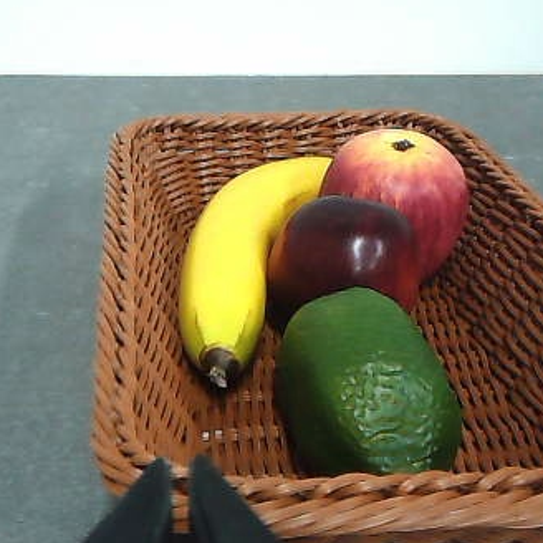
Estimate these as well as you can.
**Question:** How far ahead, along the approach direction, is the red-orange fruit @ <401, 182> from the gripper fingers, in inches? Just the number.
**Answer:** 9.0

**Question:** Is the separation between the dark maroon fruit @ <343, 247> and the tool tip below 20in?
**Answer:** yes

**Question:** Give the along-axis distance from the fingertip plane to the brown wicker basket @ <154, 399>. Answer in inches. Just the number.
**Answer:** 4.7

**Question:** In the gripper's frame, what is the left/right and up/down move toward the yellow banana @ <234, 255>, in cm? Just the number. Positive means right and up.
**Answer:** 2.2, -2.5

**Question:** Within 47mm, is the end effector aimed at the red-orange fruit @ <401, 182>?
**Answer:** no

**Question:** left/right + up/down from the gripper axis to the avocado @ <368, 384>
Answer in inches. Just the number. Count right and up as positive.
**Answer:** 2.3, -1.5

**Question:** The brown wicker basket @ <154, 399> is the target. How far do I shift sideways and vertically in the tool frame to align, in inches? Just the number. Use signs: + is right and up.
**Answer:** -0.4, -1.9

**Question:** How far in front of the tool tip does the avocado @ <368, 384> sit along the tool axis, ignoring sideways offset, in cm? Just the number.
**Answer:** 10.7

